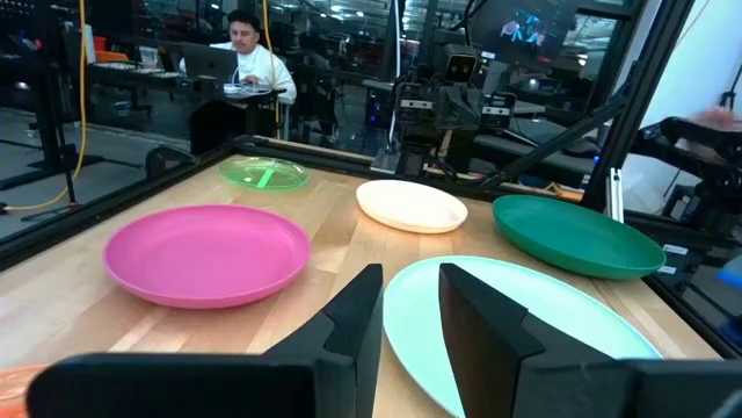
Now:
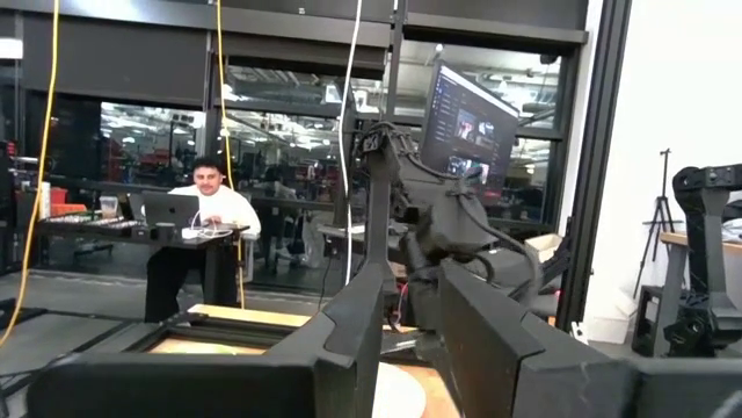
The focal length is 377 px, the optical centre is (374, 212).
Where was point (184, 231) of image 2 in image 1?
[225, 86]
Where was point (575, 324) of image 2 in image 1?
[614, 170]
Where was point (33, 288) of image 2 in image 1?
[88, 137]
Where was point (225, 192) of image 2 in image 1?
[261, 52]
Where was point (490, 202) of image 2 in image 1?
[541, 70]
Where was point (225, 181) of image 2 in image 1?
[261, 40]
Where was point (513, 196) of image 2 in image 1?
[558, 86]
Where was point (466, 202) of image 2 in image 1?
moved
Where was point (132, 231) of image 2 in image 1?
[176, 82]
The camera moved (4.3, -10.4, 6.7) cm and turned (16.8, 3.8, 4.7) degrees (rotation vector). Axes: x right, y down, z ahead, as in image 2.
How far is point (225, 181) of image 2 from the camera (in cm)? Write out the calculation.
Same point in image 1: (261, 40)
Lens distortion: small
Without the rotation = (261, 40) rotated by (-16.8, -3.8, -4.7) degrees = (235, 168)
Shift in y = 168 − 181 = -13 px
Pixels from centre = 168 − 212 = -44 px
Depth = (focal length × move down − pixels from centre × move ahead) ÷ shift = (377 × (-10.4) − (-44) × 6.7) ÷ (-13) = (-3920.8 − (-294.8)) ÷ (-13) = -3626 ÷ (-13) = 278.9 cm
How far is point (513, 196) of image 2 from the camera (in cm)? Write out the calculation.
Same point in image 1: (558, 86)
Lens distortion: small
Without the rotation = (558, 86) rotated by (-16.8, -3.8, -4.7) degrees = (513, 190)
Shift in y = 190 − 196 = -6 px, too small to triangulate
Estimated depth ≈ 336.4 cm
